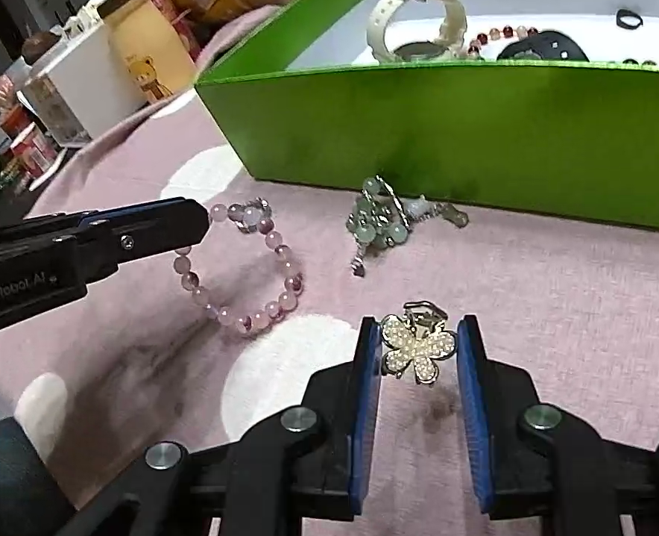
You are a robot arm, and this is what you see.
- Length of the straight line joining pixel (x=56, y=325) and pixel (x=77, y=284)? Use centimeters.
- Somewhere around 20.3 centimeters.
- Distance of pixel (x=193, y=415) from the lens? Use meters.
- I'd estimate 0.193 meters.
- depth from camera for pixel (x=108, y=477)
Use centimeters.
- Somewhere near 19.0 centimeters.
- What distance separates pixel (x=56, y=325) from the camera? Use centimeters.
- Pixel (x=56, y=325) sits about 29.0 centimeters away.
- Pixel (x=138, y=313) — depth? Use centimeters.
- Roughly 25.5 centimeters.
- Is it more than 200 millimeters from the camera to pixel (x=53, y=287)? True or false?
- False.
